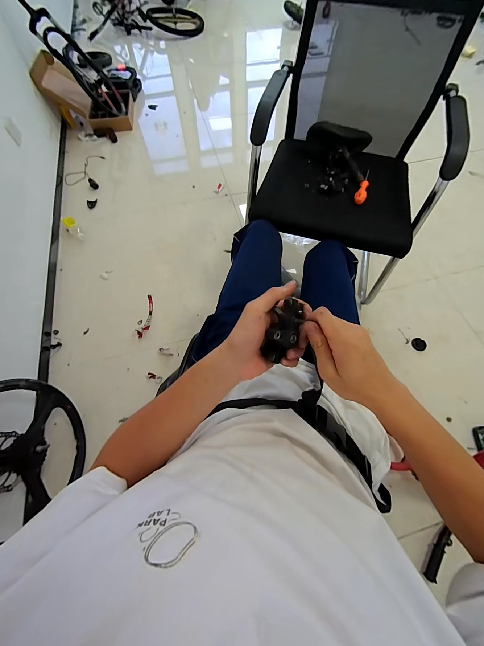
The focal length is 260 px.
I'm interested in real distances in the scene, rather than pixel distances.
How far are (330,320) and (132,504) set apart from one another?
26.3 centimetres

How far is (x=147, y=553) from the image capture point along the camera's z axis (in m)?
0.207

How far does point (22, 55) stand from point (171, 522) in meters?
2.235

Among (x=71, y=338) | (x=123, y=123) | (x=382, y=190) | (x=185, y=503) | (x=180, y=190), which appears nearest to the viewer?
(x=185, y=503)

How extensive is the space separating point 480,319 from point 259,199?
106.4cm

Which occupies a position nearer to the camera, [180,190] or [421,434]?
[421,434]

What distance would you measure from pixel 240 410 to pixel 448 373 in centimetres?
102.3

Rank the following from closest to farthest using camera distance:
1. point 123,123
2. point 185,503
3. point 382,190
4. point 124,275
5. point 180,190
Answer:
point 185,503 < point 382,190 < point 124,275 < point 180,190 < point 123,123

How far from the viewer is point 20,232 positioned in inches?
42.33

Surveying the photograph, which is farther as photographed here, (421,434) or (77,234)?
(77,234)

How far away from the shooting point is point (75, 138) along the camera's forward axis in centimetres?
161.0

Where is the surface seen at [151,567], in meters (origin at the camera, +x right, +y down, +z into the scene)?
(-0.065, 0.173, 0.199)

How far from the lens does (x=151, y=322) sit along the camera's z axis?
3.690 ft

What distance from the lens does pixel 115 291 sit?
1.203 m

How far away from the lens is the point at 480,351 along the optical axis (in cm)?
103.3

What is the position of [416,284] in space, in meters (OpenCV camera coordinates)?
(0.799, -0.181, 1.179)

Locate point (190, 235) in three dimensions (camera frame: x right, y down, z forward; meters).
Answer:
(-0.263, -0.456, 1.326)

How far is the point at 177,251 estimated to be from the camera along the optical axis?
1305mm

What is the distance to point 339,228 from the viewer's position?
2.502 ft

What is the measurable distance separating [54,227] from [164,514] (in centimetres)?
152.6

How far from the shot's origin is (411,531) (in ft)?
2.777

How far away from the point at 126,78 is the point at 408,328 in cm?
238.4
